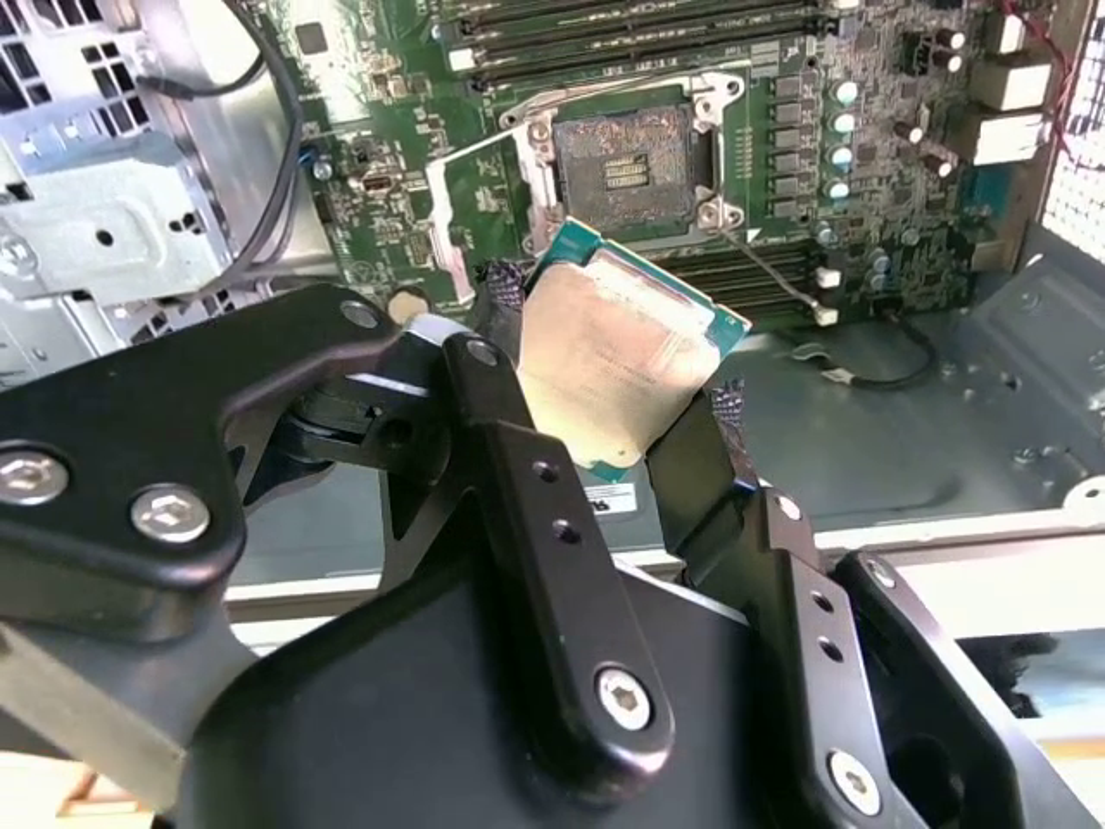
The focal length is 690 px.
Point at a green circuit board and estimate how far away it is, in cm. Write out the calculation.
Pixel: (593, 90)
Opposite edges: (323, 164), (922, 164)
Apparent size = 922 - 323 = 599 px
Real size ~ 26.5 cm
Depth = focal length * real size / apparent size = 690 * 26.5 / 599 = 30.5 cm
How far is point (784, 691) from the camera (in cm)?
7.6
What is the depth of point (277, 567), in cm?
25.3
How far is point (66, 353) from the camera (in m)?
0.27
